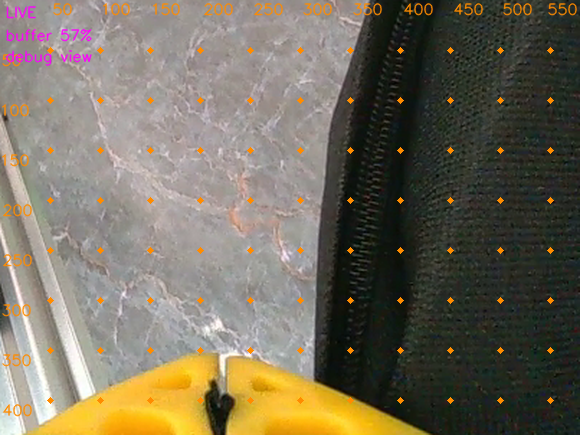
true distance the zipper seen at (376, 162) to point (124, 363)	17 centimeters
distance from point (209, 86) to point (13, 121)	14 centimeters
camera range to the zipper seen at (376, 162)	11 centimeters
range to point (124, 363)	24 centimeters
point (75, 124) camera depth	29 centimeters
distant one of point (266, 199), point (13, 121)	point (13, 121)
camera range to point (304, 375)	21 centimeters
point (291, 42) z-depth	25 centimeters
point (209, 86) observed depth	26 centimeters
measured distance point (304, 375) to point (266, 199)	7 centimeters
